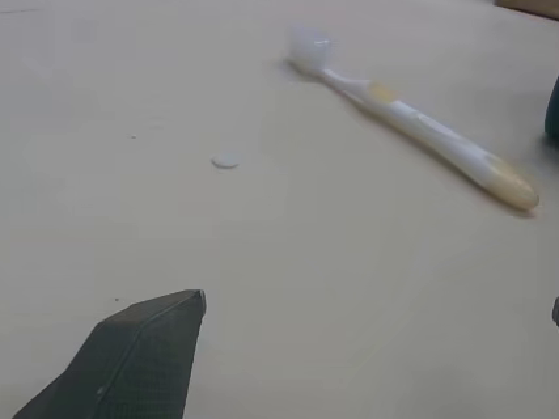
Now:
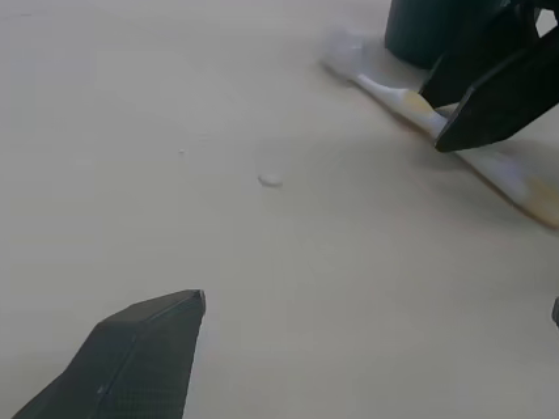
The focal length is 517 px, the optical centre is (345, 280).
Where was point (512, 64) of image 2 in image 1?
moved
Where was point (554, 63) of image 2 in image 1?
moved
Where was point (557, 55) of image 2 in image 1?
moved
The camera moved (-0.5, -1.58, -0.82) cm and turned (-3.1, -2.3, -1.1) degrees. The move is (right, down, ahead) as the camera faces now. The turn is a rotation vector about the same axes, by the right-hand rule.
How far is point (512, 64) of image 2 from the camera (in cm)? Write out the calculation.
Same point in image 1: it moved, so can't triangulate
Estimated depth ≈ 20.8 cm
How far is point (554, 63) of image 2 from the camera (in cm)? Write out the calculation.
Same point in image 1: it moved, so can't triangulate
Estimated depth ≈ 20.6 cm
